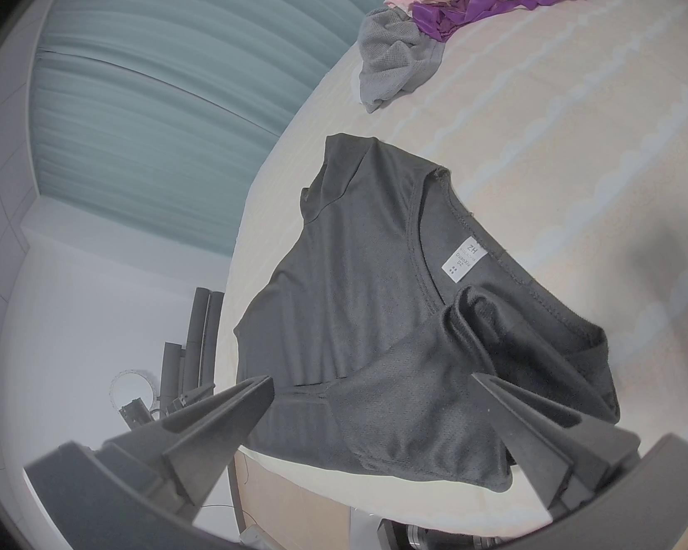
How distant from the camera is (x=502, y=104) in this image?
13.6 cm

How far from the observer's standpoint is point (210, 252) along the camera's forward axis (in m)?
2.31

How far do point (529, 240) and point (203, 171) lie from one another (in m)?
2.02

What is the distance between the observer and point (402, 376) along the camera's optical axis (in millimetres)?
144

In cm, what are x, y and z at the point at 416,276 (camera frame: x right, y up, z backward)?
(5.9, -0.1, -17.0)

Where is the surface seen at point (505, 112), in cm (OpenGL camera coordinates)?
(14.3, 15.0, -13.4)

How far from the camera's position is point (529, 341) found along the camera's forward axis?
0.09 metres

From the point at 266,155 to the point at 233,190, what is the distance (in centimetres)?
46.3

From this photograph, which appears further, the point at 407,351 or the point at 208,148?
the point at 208,148

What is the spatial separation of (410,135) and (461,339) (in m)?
0.24

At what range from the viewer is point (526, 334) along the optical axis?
8.9 centimetres

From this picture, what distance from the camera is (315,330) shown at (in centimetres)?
27.2

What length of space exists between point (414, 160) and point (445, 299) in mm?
144

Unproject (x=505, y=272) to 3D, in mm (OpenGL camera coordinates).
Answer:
(105, 1, -118)

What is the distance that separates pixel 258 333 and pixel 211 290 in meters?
2.15

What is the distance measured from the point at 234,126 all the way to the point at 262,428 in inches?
67.04

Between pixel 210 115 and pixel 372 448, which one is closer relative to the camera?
pixel 372 448

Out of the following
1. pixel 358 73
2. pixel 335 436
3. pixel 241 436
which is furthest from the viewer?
pixel 358 73

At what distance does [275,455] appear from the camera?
0.28 m

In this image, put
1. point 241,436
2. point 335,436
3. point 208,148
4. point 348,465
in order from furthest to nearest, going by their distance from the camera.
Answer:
point 208,148, point 335,436, point 348,465, point 241,436

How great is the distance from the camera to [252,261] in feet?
2.15

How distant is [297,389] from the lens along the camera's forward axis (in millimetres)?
266
